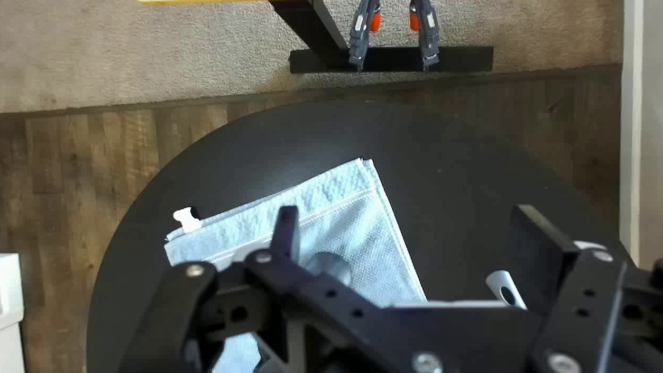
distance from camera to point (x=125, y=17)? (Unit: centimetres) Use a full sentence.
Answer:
The camera depth at point (x=125, y=17) is 158 centimeters.
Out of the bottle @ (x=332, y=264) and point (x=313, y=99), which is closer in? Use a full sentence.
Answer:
Weighing the bottle @ (x=332, y=264) against point (x=313, y=99) for camera distance, the nearer is the bottle @ (x=332, y=264).
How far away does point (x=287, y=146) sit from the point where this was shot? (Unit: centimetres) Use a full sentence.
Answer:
From the lens, point (x=287, y=146) is about 67 centimeters away.
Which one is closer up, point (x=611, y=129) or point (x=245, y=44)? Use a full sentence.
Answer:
Between point (x=245, y=44) and point (x=611, y=129), the nearer to the camera turns out to be point (x=611, y=129).
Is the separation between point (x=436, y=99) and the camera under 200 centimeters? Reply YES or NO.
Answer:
YES
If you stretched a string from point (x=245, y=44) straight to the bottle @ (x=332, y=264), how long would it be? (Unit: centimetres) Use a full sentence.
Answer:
A straight line from point (x=245, y=44) to the bottle @ (x=332, y=264) would be 115 centimeters long.
